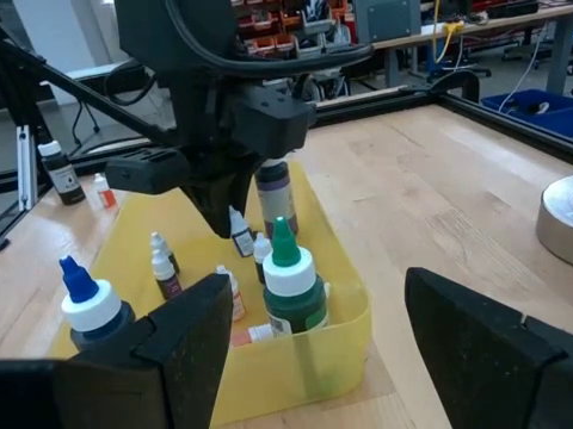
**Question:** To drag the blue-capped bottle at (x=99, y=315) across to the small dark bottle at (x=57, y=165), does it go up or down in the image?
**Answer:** Up.

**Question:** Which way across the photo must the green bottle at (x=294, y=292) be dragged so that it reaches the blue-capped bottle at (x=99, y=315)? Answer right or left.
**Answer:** Left.

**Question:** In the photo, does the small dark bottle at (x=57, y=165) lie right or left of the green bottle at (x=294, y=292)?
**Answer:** Left.

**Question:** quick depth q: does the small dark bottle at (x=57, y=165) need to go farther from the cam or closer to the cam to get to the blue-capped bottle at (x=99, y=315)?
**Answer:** Closer.

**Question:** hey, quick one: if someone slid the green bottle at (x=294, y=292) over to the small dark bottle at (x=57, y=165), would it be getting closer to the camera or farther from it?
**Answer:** Farther.

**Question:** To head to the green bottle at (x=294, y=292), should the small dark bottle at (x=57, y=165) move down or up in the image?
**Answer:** Down.

